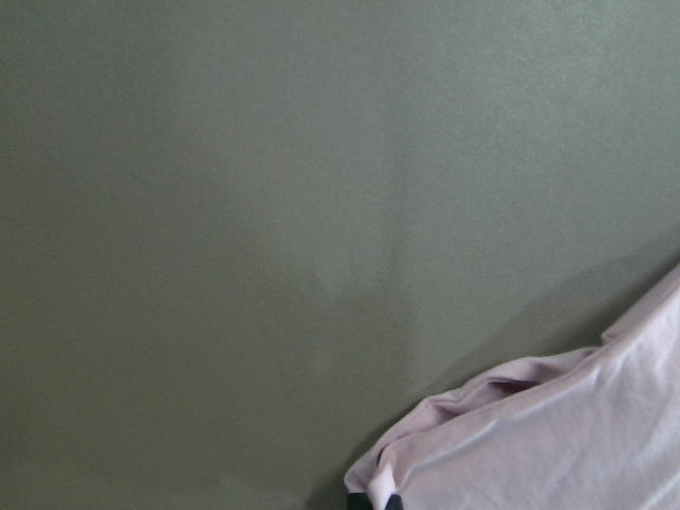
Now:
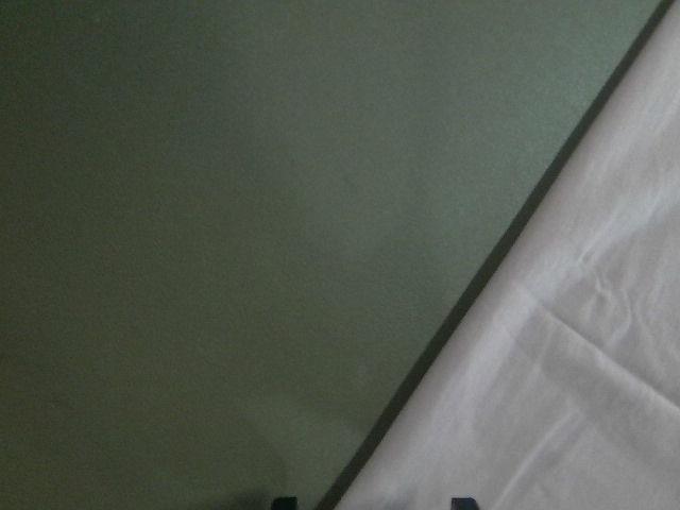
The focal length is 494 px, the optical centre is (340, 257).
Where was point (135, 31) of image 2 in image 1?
out of view
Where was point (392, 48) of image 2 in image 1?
[150, 21]
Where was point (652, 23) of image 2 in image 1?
out of view
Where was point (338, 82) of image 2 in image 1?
[98, 74]
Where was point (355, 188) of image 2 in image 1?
[149, 183]
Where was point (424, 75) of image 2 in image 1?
[194, 42]
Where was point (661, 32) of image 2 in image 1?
out of view
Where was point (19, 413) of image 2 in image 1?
out of view
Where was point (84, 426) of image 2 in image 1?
out of view
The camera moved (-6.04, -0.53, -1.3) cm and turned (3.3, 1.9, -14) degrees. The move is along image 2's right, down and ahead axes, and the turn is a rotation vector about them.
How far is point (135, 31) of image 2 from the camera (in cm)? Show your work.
In image 1: out of view, so can't triangulate
Estimated depth ≈ 14.5 cm
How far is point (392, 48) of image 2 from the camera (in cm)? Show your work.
In image 1: (150, 21)
Lens distortion: small
Without the rotation = (150, 21) rotated by (-3.3, -1.9, 14) degrees = (195, 13)
Disparity in x = 195 - 392 = -197 px
Pixels from centre = 195 - 340 = -145 px
Depth = (focal length · move right - pixels from centre · move ahead) / disparity = (494 · (-6.04) - (-145) · (-1.3)) / (-197) = (-2983.76 - 188.5) / (-197) = -3172.26 / (-197) = 16.1 cm
